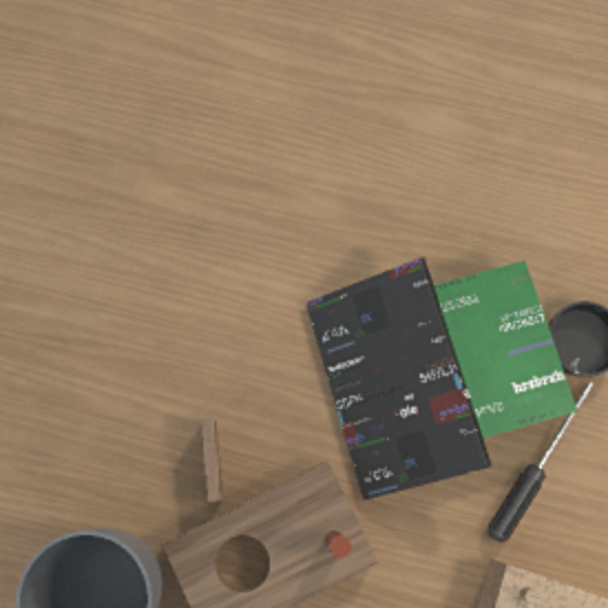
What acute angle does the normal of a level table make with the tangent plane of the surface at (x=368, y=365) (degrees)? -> 56°
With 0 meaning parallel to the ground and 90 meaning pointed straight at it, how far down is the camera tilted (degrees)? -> 80°
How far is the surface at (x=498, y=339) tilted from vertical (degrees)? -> 90°
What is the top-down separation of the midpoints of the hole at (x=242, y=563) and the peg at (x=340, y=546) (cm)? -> 7 centimeters
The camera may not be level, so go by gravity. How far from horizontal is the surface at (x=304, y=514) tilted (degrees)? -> 0°
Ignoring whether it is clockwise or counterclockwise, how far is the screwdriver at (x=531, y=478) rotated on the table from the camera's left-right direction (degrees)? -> 56°
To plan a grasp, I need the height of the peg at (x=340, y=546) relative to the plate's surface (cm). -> 6 centimeters
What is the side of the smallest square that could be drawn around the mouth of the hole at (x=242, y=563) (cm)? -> 4 centimeters
